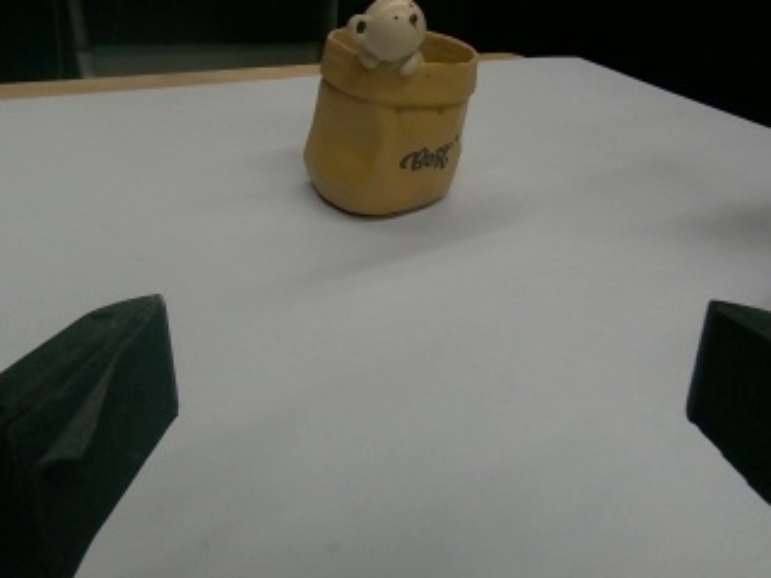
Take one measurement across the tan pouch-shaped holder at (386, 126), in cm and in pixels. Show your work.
Actual span: about 7.2 cm
Edge pixels: (371, 216), (399, 67)
Span in the image = sqrt((399 - 371)^2 + (216 - 67)^2) = 152 px
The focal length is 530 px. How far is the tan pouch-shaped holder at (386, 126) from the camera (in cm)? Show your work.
Depth = focal length * actual span / span in the image = 530 * 7.2 / 152 = 25.1 cm
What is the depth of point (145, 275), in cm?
21.5
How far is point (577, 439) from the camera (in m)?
0.175
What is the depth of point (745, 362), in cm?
7.6
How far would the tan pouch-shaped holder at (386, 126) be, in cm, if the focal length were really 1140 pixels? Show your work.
Depth = focal length * actual span / span in the image = 1140 * 7.2 / 152 = 54.0 cm
